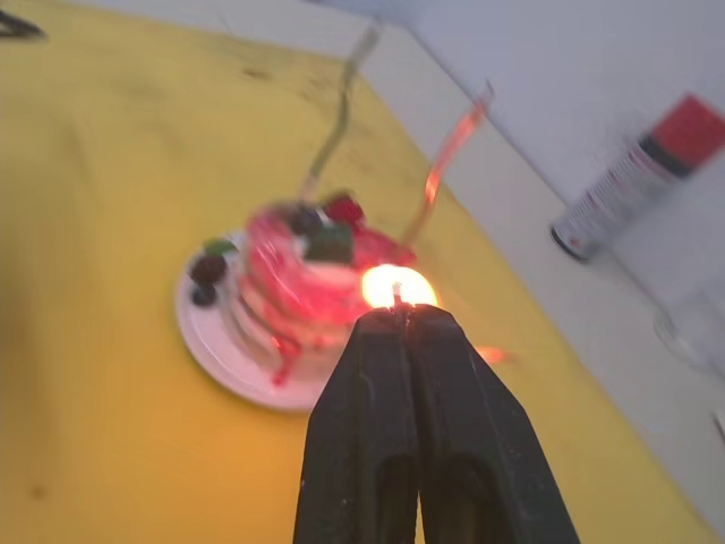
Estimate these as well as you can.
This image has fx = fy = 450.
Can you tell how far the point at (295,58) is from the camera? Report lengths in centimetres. 51.0 cm
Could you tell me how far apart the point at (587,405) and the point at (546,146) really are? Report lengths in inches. 16.3 in
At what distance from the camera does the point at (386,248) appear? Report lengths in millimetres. 215 mm
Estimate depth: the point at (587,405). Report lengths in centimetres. 35.1 cm
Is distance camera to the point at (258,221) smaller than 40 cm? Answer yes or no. Yes
